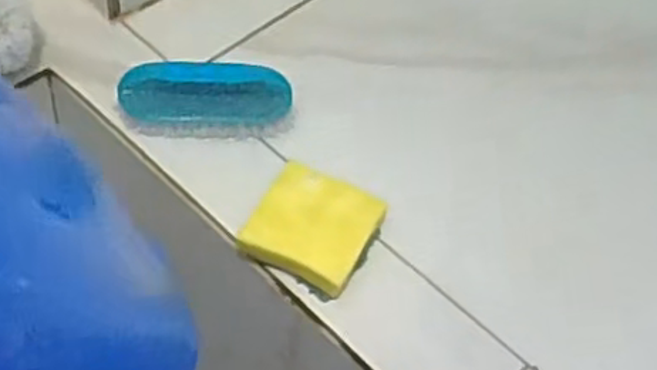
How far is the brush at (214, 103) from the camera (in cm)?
63.2
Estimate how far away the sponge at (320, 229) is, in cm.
58.1
